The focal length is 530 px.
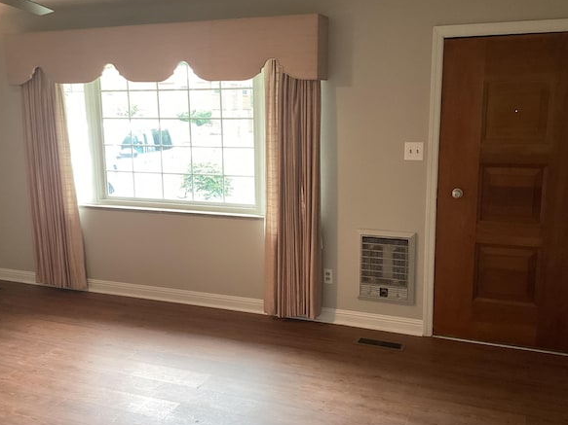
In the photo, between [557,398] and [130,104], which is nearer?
[557,398]

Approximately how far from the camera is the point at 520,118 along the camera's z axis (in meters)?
3.09

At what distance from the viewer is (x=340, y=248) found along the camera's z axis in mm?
3670

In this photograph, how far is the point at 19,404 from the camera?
9.03 feet

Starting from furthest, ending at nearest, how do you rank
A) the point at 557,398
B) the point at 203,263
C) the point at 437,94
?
the point at 203,263
the point at 437,94
the point at 557,398

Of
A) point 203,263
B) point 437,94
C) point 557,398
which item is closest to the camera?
point 557,398

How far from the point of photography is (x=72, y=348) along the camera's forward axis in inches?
134

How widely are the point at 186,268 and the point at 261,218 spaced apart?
2.55 feet

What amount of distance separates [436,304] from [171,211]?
2.08m

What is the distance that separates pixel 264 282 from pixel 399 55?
1.81m

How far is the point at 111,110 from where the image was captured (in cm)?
426

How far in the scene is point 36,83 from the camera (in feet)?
13.8

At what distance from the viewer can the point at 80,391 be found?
2.87 metres

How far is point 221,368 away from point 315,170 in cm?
138

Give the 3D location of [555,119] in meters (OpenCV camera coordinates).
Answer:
(1.57, -0.54, 3.02)

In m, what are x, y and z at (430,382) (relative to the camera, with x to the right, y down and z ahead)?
(0.81, 0.95, 2.91)

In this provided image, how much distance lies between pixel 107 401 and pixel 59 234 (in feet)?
6.62

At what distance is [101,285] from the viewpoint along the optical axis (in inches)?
176

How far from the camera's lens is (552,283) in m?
3.18

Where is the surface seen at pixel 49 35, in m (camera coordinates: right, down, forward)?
(-1.78, -1.34, 4.00)

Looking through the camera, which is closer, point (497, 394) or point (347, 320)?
point (497, 394)

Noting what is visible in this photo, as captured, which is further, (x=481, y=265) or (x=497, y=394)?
(x=481, y=265)

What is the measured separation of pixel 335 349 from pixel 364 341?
228mm
